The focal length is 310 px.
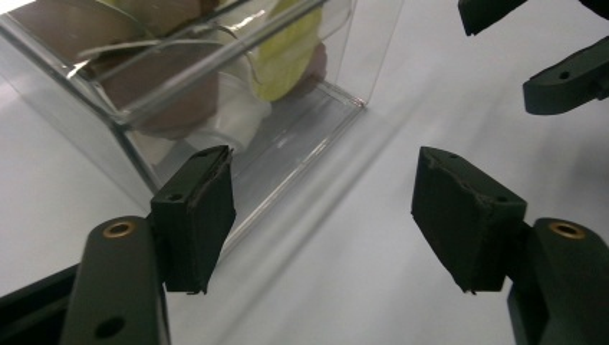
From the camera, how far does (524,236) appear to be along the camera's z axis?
0.234 ft

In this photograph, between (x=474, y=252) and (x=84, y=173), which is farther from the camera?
(x=84, y=173)

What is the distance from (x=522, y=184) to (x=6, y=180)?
1.042 ft

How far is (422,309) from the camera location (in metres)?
0.16

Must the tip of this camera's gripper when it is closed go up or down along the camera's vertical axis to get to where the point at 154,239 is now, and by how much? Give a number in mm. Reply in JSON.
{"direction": "down", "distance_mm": 20}

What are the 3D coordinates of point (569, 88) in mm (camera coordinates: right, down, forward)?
(97, -31, 113)

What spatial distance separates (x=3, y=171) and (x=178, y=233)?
18.4 cm

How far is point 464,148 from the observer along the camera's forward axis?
8.54 inches

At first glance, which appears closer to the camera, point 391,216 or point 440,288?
point 440,288

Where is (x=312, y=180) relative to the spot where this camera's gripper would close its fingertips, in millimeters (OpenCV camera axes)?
(0, 9, 86)

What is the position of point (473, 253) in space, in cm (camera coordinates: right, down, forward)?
(4.1, 2.0, 7.5)

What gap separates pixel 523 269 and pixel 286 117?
0.511 ft

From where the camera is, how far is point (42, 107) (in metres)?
0.20

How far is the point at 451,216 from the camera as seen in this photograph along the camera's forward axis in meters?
0.09

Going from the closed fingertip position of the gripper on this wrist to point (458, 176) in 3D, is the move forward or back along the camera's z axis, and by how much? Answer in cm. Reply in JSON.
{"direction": "back", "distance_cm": 2.4}

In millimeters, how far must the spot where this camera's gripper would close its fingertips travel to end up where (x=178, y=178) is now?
46

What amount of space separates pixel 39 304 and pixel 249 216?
117 mm

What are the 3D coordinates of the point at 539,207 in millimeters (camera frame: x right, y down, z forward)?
(148, 22, 195)

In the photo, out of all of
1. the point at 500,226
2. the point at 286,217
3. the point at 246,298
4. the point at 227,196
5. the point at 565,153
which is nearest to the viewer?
the point at 500,226

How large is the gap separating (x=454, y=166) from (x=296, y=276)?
103 millimetres

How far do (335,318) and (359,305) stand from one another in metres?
0.01

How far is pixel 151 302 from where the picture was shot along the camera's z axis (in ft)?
0.17

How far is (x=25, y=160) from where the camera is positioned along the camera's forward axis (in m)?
0.19

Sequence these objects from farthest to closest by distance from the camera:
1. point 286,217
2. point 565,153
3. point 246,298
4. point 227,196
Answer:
point 565,153 > point 286,217 > point 246,298 > point 227,196

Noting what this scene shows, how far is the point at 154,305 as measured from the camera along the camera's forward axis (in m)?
0.05

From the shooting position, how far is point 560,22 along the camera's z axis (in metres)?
0.32

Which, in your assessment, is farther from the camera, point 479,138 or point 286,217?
point 479,138
